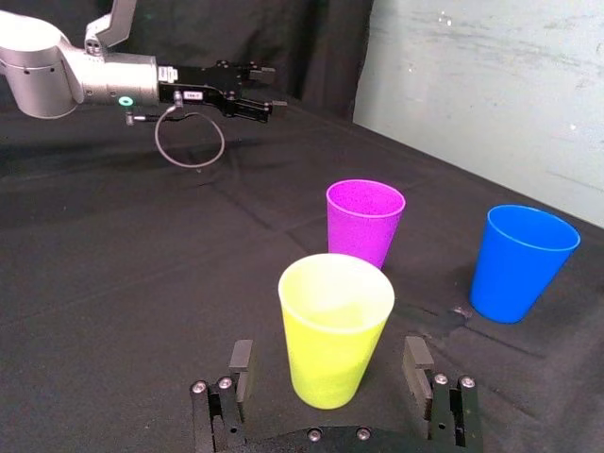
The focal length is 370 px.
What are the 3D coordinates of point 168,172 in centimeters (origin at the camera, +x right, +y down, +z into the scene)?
(-18.7, -8.2, 50.4)

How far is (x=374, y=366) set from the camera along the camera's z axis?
0.262 metres

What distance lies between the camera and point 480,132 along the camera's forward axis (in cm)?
80.1

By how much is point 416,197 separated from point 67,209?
1.372 feet

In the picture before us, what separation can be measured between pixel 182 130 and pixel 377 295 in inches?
21.20

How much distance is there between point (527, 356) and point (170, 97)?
0.439 metres

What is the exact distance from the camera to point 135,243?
1.207ft

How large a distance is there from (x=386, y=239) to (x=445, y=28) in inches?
28.41

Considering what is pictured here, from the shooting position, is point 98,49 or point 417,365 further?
point 98,49

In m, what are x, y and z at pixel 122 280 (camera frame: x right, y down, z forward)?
(-0.159, 0.042, 0.321)

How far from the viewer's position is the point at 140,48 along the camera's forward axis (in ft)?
2.622

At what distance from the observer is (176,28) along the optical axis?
802mm

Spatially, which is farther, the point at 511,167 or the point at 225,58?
the point at 225,58

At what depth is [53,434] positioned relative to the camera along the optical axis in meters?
0.211

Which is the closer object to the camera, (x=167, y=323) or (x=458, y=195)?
(x=167, y=323)

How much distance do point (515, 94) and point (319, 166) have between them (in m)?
0.461

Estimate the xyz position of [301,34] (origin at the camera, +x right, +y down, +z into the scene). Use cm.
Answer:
(-1.0, -46.9, 87.4)

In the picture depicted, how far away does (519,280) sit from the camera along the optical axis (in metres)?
0.272

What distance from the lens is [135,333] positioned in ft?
0.900

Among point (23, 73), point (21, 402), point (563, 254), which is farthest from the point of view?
point (23, 73)

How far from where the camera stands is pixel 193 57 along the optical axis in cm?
84.0

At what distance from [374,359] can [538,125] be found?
65.7cm

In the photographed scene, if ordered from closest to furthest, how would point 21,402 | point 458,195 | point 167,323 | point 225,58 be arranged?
point 21,402, point 167,323, point 458,195, point 225,58
